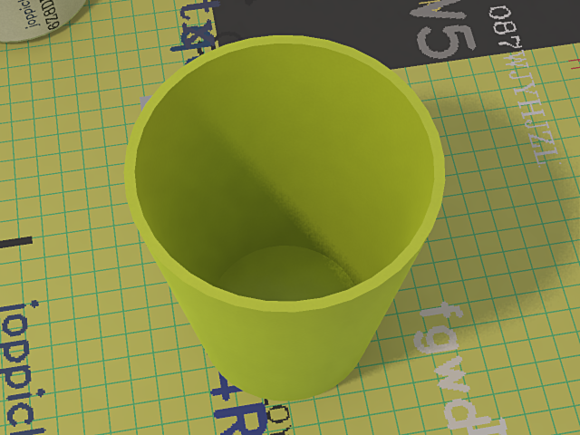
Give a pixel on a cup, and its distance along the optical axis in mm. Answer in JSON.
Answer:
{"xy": [285, 204], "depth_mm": 394}

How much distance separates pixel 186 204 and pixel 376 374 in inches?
3.77

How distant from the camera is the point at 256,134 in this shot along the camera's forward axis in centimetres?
36.0

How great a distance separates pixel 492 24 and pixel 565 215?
9.3cm

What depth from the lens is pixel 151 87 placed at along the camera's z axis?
1.490 ft

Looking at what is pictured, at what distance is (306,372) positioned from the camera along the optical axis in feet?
1.158

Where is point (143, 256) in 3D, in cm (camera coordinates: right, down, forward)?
(-5.5, 1.4, 41.8)

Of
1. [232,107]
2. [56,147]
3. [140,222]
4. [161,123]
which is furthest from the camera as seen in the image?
[56,147]

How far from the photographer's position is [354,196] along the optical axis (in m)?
0.374

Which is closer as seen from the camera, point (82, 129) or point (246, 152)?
point (246, 152)

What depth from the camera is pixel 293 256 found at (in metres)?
0.414

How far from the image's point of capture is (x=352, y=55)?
0.326m

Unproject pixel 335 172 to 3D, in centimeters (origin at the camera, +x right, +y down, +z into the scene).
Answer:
(1.5, -1.5, 37.2)

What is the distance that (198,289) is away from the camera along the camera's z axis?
0.952 feet

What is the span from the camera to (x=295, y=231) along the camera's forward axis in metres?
0.408

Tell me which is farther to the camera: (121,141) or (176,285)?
(121,141)

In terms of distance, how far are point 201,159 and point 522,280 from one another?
13.6 cm
